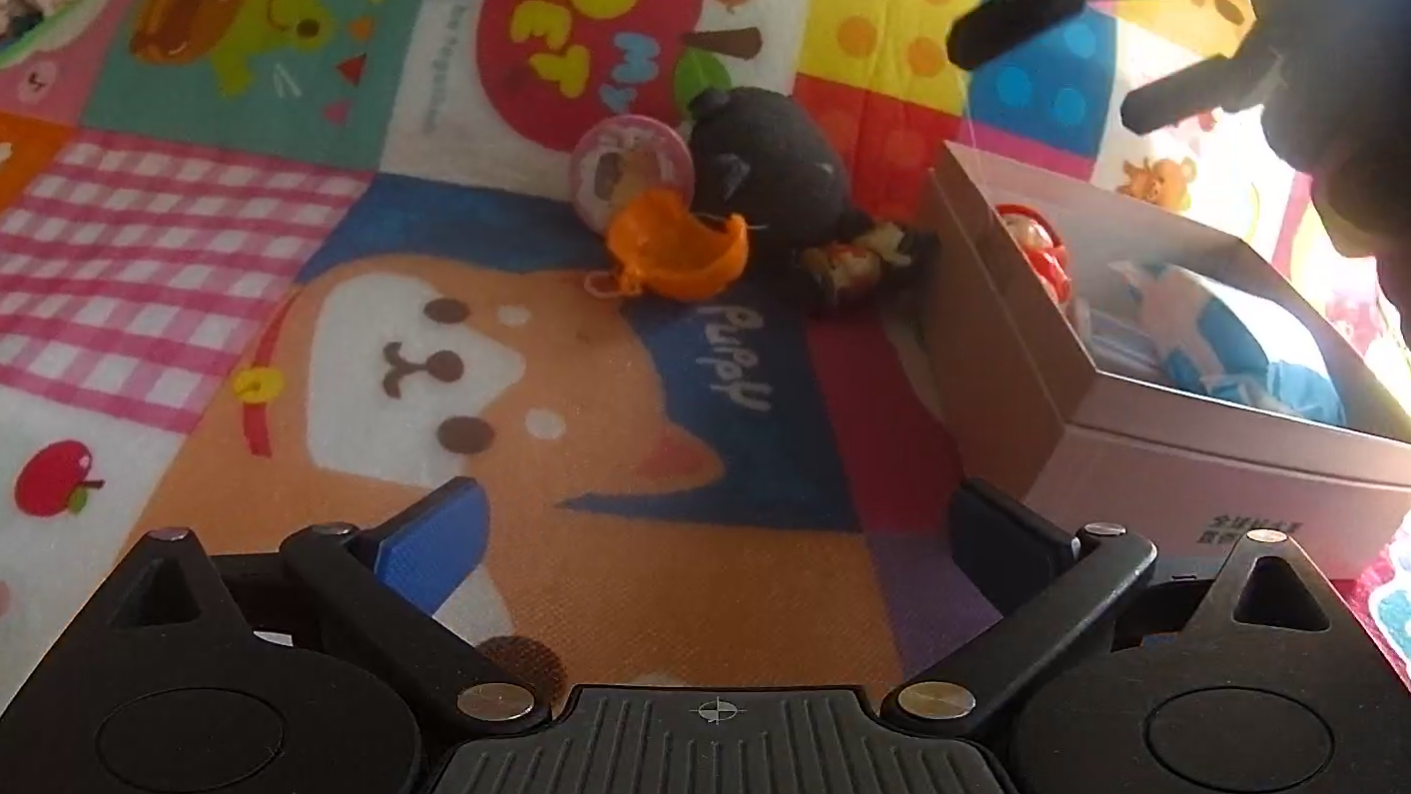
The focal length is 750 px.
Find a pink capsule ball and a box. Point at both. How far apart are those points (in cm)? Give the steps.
Pink capsule ball: pixel (630, 167), depth ~ 31.3 cm
Box: pixel (1212, 484), depth ~ 18.4 cm
Difference in the image plane ~ 21.7 cm
Depth difference = 31.3 - 18.4 = 12.9 cm
Total distance = sqrt(difference in the image plane**2 + depth difference**2) = sqrt(21.7**2 + 12.9**2) = 25.2 cm
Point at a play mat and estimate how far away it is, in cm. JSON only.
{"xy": [533, 365], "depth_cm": 24.2}
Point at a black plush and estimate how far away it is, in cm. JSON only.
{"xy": [773, 170], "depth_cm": 30.0}
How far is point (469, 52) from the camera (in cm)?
34.7
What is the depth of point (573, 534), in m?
0.184
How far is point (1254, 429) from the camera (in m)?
0.175
